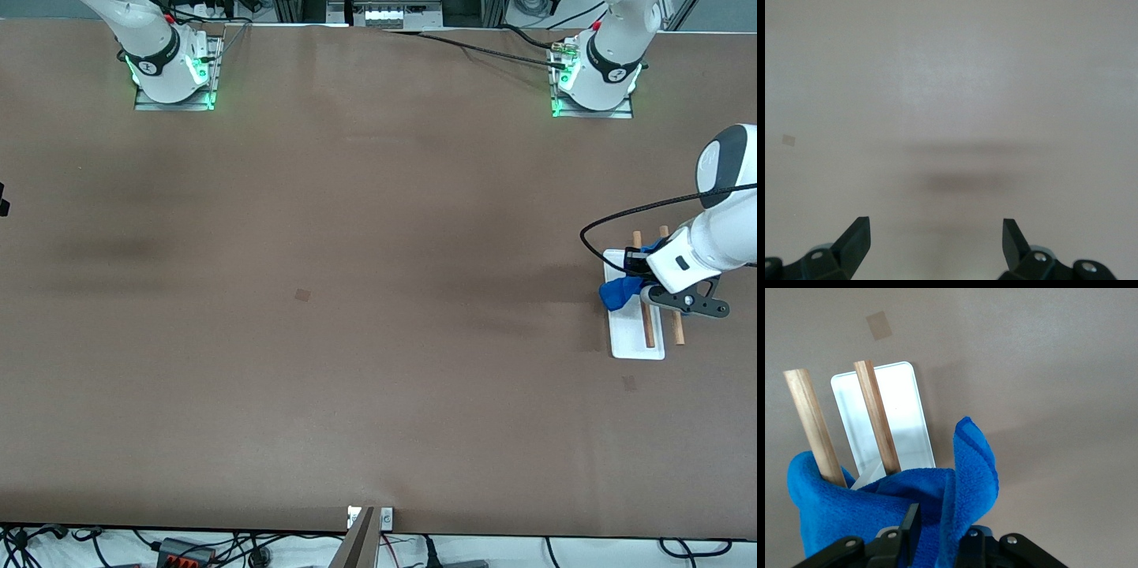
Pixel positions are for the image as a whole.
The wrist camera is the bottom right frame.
<question>How far up or down in the gripper frame must the TCP shift to be aligned with the towel at <823, 509>?</question>
<answer>up by 0.007 m</answer>
<question>Left or right of the claw is the towel at <823, 509>?</question>
<answer>left</answer>
